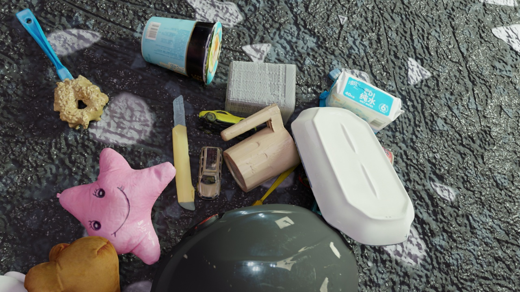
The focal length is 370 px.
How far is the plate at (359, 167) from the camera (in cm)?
58.0
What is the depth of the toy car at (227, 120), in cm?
65.7
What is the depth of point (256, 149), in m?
0.578
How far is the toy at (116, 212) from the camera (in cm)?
56.6
